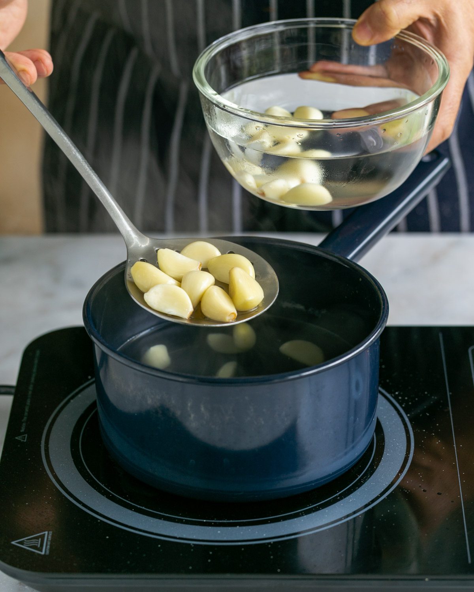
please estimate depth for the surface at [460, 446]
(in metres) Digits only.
0.622
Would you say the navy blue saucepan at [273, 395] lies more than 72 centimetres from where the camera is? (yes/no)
No
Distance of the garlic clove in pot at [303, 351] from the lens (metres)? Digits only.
0.657
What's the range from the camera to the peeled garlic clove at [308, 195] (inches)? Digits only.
24.1
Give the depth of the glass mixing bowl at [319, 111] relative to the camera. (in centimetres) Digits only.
67.8
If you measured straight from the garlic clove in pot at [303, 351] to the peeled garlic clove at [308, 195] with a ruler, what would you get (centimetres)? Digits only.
10.2
